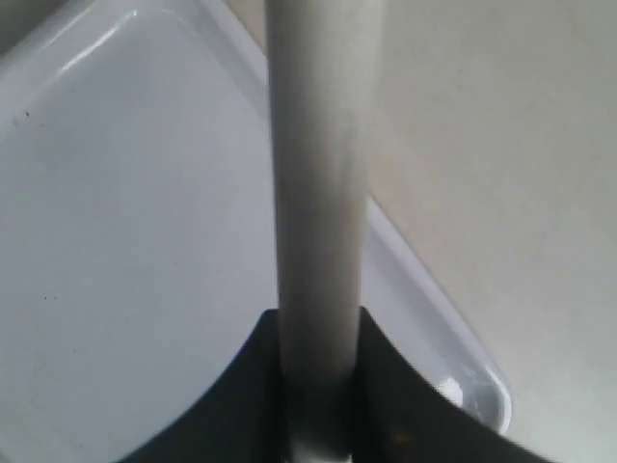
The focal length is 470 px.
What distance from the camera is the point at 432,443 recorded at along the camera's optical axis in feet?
0.210

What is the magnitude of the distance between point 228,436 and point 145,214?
14.8cm

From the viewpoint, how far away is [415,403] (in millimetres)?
76

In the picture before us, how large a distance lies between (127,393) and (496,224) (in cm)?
18.1

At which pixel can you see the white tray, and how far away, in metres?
(116,213), 0.199 metres

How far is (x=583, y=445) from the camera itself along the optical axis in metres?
0.235

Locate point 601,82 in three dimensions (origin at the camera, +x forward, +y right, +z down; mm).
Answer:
(201, 123, -55)

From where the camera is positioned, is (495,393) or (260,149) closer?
(260,149)

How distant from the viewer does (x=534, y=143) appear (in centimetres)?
20.4

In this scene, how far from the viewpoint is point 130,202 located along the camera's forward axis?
0.651ft

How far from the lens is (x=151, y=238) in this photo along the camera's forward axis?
20.2 centimetres

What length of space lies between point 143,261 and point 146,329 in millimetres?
31

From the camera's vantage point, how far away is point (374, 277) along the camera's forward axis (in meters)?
0.211

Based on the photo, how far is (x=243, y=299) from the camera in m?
0.210

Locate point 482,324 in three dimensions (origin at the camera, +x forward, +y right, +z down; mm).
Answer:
(218, 80, 51)

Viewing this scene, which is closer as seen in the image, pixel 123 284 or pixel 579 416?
pixel 123 284

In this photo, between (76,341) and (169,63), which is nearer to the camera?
(169,63)
